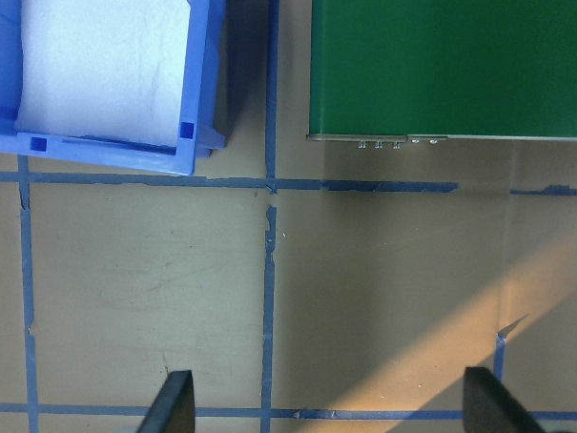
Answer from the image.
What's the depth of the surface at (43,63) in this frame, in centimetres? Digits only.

39.3

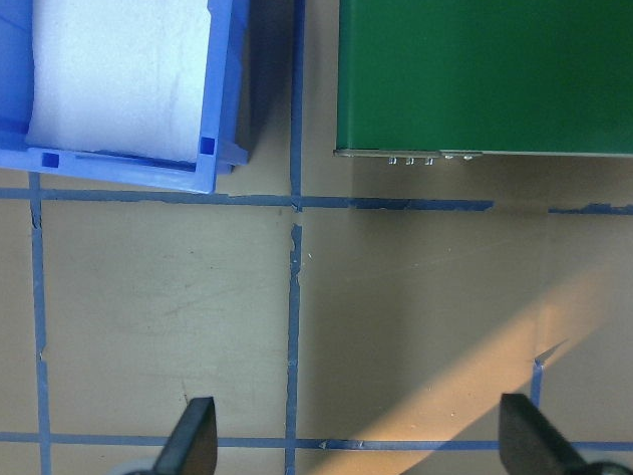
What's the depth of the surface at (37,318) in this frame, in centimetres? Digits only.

44.4

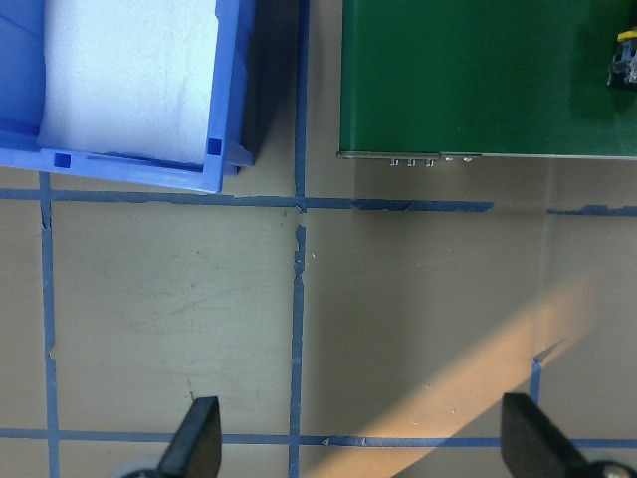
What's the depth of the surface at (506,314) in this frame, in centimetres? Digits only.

45.7

